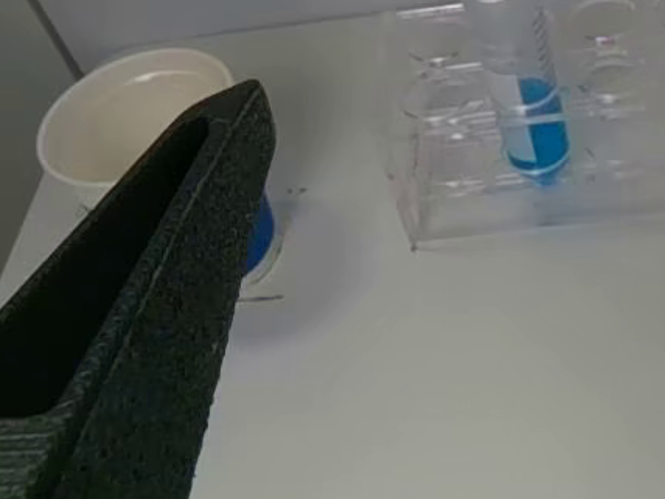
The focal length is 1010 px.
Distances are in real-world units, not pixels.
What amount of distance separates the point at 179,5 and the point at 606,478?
37.7 cm

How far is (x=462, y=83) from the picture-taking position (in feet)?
1.69

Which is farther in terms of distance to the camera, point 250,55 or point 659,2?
point 250,55

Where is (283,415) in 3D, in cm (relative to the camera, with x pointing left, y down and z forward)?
(1.7, 6.9, 44.9)

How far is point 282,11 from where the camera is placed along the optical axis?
1.994ft

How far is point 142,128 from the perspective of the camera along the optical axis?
46.3cm

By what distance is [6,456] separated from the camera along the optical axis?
7.9 cm

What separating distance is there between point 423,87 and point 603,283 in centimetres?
15.0

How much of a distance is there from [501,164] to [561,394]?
0.12 meters

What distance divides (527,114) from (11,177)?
1.541 ft

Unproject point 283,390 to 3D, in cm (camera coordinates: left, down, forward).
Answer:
(1.8, 6.0, 45.8)

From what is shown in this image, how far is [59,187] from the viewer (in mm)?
597

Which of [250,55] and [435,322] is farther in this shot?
[250,55]

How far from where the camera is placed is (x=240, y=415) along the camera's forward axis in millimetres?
456

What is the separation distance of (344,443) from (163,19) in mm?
306

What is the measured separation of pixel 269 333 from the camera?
1.580 feet

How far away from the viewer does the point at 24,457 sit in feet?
0.26

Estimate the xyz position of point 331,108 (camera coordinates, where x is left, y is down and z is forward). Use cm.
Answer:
(-0.1, -8.0, 57.5)

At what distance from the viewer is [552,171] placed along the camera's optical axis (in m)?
0.46

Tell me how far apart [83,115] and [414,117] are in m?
0.15
